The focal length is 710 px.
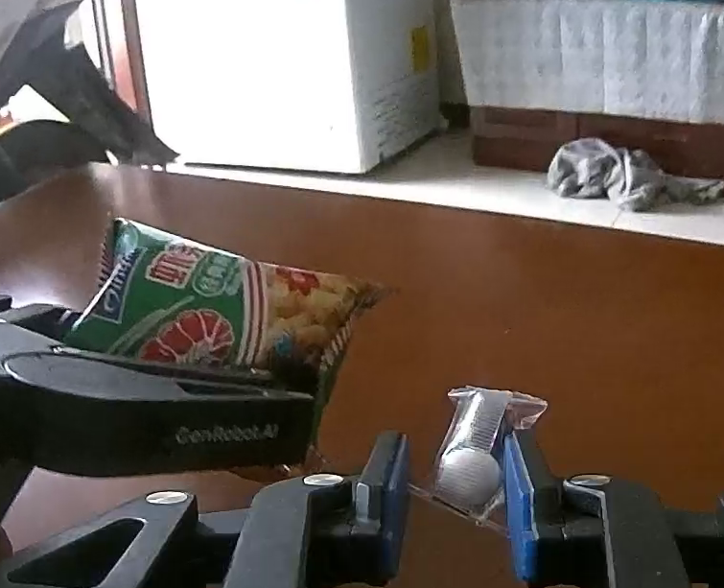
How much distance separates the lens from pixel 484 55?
178.7cm

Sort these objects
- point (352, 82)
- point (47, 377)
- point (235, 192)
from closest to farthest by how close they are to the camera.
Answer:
point (47, 377), point (235, 192), point (352, 82)

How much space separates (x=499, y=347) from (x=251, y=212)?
10.82 inches

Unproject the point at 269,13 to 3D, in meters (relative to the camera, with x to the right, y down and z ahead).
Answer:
(-0.263, -0.749, 1.808)

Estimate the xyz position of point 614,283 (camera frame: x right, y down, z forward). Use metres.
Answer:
(0.148, -0.006, 0.402)

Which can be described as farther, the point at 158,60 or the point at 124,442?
the point at 158,60

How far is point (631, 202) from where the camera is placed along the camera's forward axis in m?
1.579

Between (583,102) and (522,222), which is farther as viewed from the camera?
(583,102)

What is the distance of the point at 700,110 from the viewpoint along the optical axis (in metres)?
1.533

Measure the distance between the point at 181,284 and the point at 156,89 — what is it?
208.2 centimetres

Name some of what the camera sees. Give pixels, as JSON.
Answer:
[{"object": "small clear-wrapped candy", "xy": [473, 455]}]

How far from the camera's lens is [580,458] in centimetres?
27.8

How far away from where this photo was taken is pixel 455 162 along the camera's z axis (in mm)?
1999

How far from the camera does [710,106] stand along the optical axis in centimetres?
151.2

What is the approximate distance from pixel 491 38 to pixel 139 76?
111.8 cm

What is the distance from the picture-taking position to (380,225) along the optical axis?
20.24 inches

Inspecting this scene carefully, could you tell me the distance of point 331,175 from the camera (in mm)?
1997

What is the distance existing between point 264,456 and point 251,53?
6.135 ft
